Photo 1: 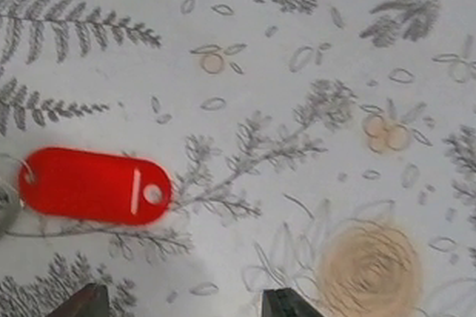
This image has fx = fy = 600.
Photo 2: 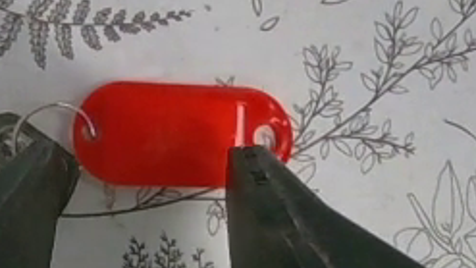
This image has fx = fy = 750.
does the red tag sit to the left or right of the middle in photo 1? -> Left.
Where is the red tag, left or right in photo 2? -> Left.
